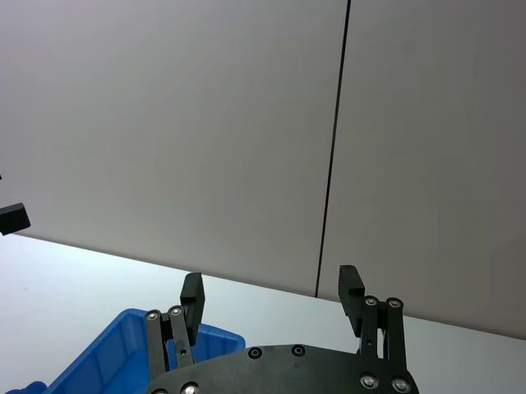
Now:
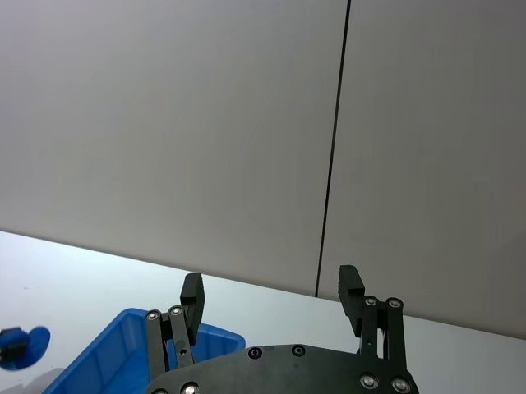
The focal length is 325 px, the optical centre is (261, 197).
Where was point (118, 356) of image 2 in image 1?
[118, 357]
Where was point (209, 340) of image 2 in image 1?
[210, 340]
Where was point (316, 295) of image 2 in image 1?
[315, 295]
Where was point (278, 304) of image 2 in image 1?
[278, 305]
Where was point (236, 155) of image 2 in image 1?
[236, 155]
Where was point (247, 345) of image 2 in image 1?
[247, 346]
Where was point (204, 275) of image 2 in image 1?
[204, 275]
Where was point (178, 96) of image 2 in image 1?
[178, 96]
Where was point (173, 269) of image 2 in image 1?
[172, 270]
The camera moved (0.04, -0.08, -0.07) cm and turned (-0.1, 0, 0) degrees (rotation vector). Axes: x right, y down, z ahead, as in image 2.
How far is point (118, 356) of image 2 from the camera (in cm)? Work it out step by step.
Match in image 1: (118, 357)
Lens distortion: small
Corrected for the turn = (118, 357) rotated by (0.1, 0, 0) degrees = (118, 356)
Disparity in x = 118 - 118 = 0 px, too small to triangulate
Depth ≈ 42.6 cm
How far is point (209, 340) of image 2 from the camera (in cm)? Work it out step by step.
Match in image 1: (210, 340)
Lens distortion: small
Corrected for the turn = (210, 340) rotated by (0.1, 0, 0) degrees = (210, 339)
Disparity in x = 210 - 209 = 1 px, too small to triangulate
Depth ≈ 41.2 cm
